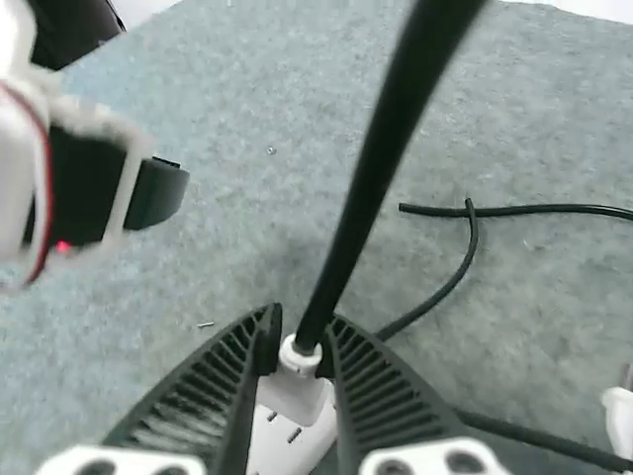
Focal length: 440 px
The distance from the corded block at (293, 401) to the spot at (392, 86) is 10 centimeters.
In camera coordinates, the corded block at (293, 401) has a depth of 13 centimeters.
The distance from the camera to the spot at (506, 414) comes out to 18 centimeters.
Straight-line distance, the spot at (73, 131) to the spot at (506, 414): 18 centimeters.
For the spot at (341, 180) versus the spot at (222, 29), the deeper object is the spot at (222, 29).
Measured from the camera, the spot at (14, 333) is 26 centimeters away.
The camera is separated from the spot at (392, 86) by 6 centimeters.
The spot at (496, 294) appears at a camera distance of 21 centimeters.
